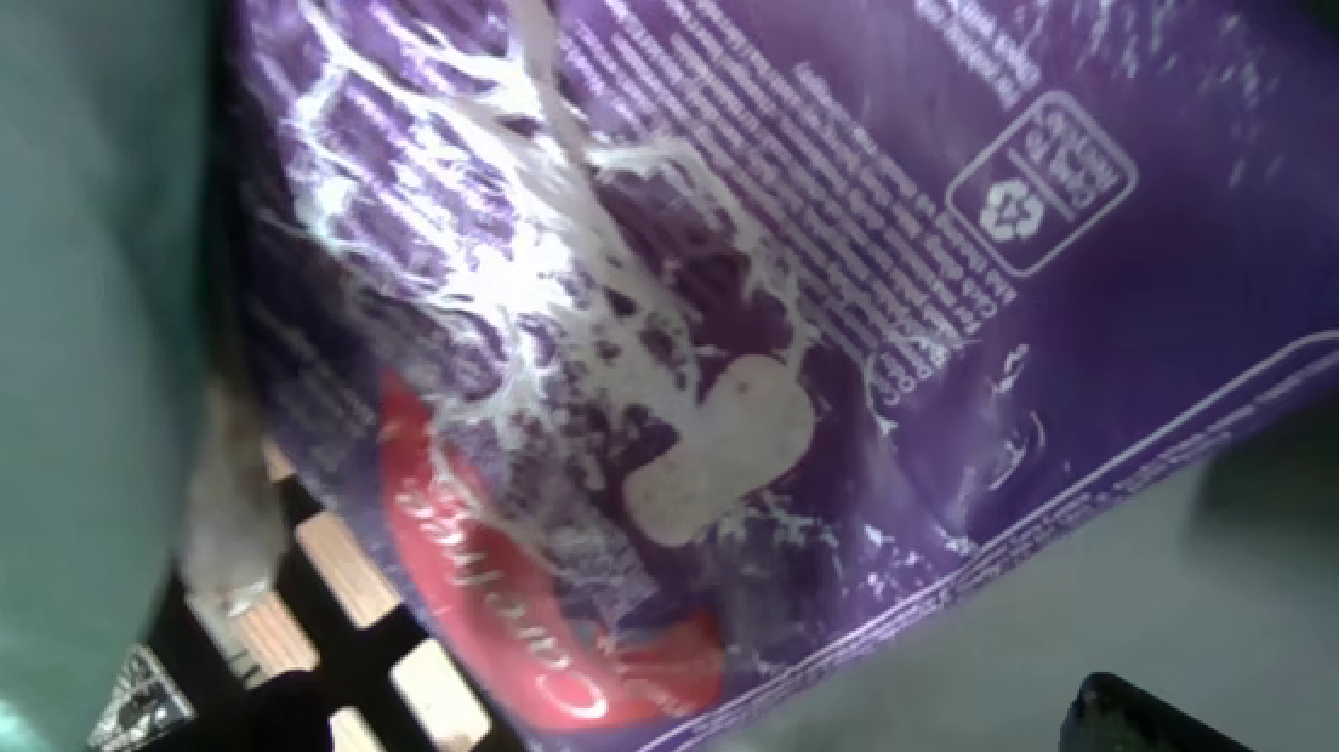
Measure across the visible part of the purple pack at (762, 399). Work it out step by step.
True size ≈ 12.0 cm
Opposite edges: (263, 399), (1308, 399)
Size in the image = 1308 - 263 = 1045 px
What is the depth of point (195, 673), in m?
0.14
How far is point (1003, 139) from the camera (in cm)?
6.0
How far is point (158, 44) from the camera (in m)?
0.09
